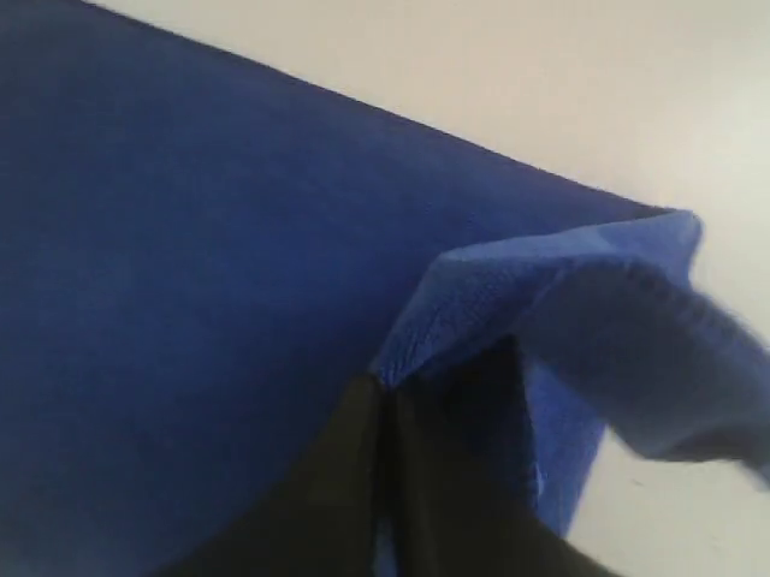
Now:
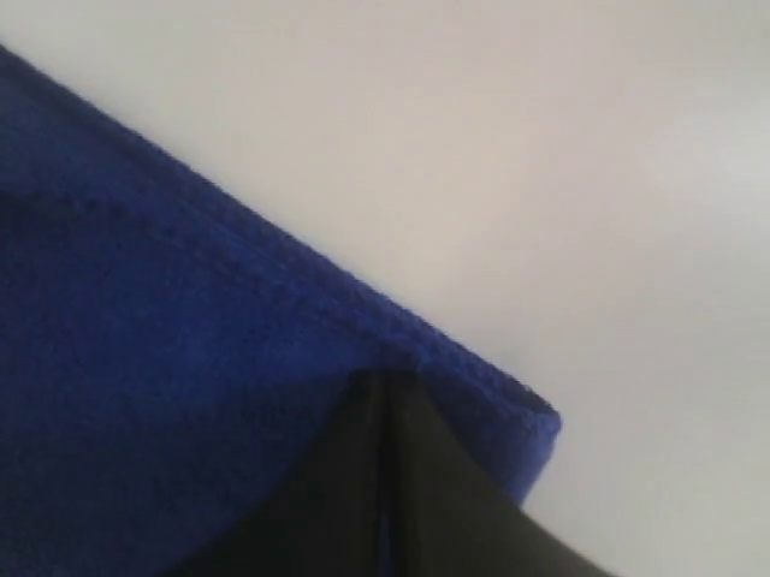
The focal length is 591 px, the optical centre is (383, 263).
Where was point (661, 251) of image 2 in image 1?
[492, 94]
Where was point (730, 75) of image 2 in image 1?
[504, 29]
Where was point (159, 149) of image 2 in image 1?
[305, 83]
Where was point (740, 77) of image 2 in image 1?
[508, 29]
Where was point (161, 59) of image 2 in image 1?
[303, 55]
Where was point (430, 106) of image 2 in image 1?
[395, 56]
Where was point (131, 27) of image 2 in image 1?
[292, 46]
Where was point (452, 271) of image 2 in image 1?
[414, 111]
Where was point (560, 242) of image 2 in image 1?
[452, 96]
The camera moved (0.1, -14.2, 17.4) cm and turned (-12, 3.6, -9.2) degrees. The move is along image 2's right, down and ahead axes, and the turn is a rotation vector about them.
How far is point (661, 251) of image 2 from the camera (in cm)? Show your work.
In image 1: (492, 94)
Lens distortion: small
Without the rotation = (492, 94) rotated by (12, -3.6, 9.2) degrees = (499, -28)
Shift in y = -28 − 251 = -279 px
Pixels from centre = -28 − 263 = -291 px
Depth = (focal length × move down − pixels from centre × move ahead) / shift = (591 × (-14.2) − (-291) × 17.4) / (-279) = (-8392.2 − (-5063.4)) / (-279) = -3328.8 / (-279) = 11.9 cm
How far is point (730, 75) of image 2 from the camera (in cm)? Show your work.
In image 1: (504, 29)
Lens distortion: small
Without the rotation = (504, 29) rotated by (12, -3.6, 9.2) degrees = (527, -102)
Shift in x = 527 − 730 = -203 px
Pixels from centre = 527 − 383 = 144 px
Depth = (focal length × move right − pixels from centre × move ahead) / shift = (591 × 0.1 − 144 × 17.4) / (-203) = (59.1 − 2505.6) / (-203) = -2446.5 / (-203) = 12.1 cm
